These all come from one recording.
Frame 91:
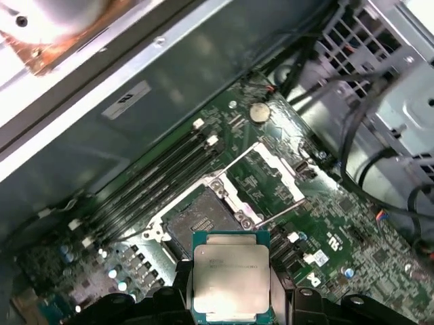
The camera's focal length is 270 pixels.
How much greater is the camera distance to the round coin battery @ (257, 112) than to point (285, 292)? 15 centimetres.
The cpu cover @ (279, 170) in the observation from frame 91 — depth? 26 centimetres.
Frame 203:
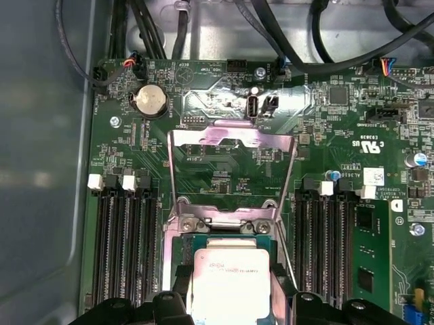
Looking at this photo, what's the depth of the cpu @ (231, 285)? 15 centimetres.
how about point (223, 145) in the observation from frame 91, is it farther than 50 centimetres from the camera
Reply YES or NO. NO.
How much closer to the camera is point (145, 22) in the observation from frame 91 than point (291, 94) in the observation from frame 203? 6 centimetres.
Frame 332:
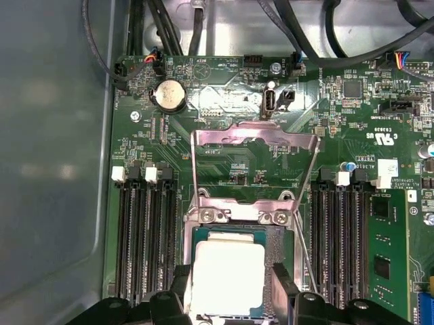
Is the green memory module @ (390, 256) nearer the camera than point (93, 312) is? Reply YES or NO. NO.
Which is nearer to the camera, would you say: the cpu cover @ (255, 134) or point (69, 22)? Point (69, 22).
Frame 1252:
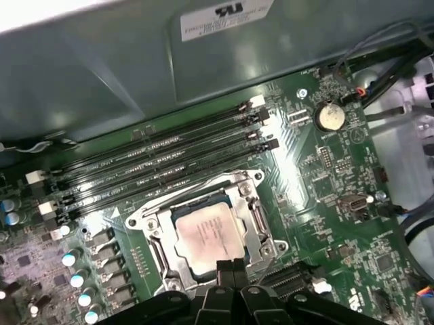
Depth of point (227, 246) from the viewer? 19 centimetres.
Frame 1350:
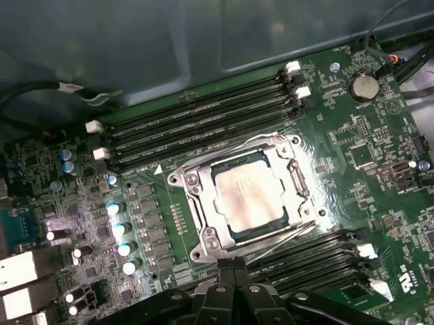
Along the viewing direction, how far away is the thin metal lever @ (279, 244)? 19 centimetres.
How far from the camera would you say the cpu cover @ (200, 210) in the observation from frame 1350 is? 19 centimetres.
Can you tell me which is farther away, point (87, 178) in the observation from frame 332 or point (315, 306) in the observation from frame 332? Point (87, 178) in the observation from frame 332.
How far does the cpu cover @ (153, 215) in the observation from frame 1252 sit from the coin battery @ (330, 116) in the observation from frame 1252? 15 centimetres.
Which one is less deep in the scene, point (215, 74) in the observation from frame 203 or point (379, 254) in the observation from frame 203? Point (379, 254) in the observation from frame 203.
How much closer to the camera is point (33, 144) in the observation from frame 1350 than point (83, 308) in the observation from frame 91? 6 centimetres.
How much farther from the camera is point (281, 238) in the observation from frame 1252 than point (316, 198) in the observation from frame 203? 3 centimetres.
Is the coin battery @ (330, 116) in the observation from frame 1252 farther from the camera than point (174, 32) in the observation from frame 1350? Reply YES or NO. YES.
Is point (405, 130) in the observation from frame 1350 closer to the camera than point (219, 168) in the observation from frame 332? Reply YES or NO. NO.
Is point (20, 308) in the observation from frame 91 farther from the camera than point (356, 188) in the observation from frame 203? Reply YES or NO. YES.
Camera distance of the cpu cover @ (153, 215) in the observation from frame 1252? 18 centimetres.
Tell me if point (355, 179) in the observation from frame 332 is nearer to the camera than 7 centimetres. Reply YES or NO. NO.
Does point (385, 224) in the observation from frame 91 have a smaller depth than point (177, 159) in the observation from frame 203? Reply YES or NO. NO.
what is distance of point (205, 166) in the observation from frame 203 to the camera 17 centimetres.
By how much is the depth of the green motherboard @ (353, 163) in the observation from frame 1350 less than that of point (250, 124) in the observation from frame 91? 7 centimetres.
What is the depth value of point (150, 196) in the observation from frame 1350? 19 centimetres.
